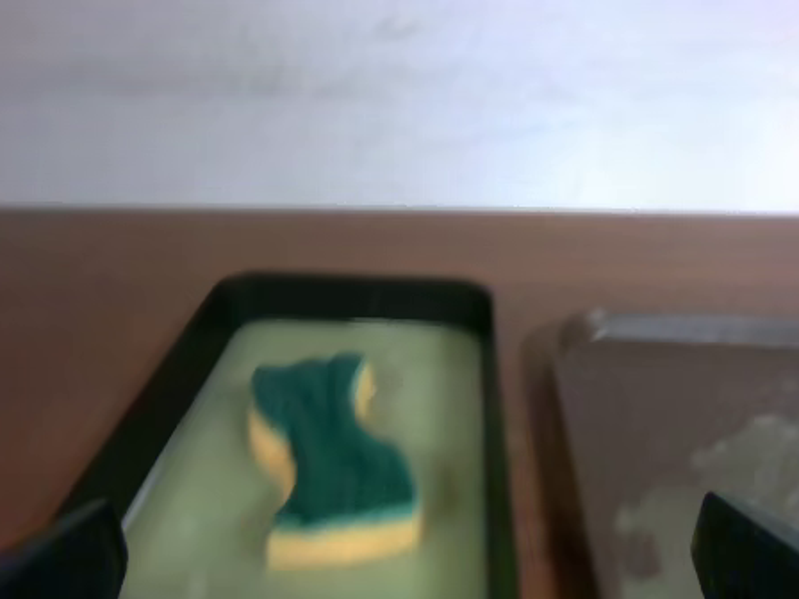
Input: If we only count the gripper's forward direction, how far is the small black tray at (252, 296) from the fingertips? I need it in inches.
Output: Roughly 12.2 in
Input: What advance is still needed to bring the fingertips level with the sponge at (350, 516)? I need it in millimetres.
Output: Roughly 111 mm
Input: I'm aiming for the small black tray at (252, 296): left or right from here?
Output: Left
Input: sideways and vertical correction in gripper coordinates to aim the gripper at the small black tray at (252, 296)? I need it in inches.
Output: 4.6 in left, 3.7 in down
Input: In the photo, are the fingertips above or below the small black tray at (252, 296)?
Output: Below
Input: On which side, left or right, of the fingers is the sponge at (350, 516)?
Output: Left
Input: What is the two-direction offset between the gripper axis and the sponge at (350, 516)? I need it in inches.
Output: 1.0 in left, 4.2 in down
